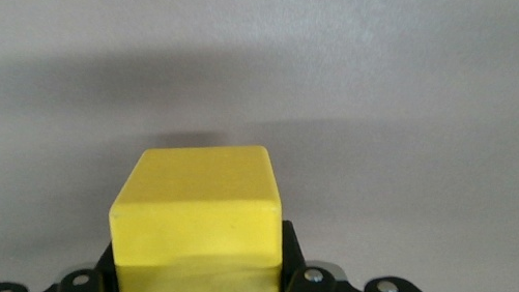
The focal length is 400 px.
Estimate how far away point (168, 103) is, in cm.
21.3
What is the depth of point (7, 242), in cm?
22.1
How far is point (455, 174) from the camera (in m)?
0.218
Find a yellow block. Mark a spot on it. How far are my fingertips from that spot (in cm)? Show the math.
Where the fingertips would meet: pixel (207, 239), depth ≈ 16.4 cm
Yellow block: pixel (195, 215), depth ≈ 11.7 cm
Ahead = object depth - fingertip depth = 11.7 - 16.4 = -4.7 cm
Right of the fingertips ≈ 0.0 cm
Down from the fingertips ≈ -2.4 cm
Straight-line distance = sqrt(ahead^2 + right^2 + down^2) = sqrt((-4.7)^2 + 0.0^2 + (-2.4)^2) = 5.3 cm
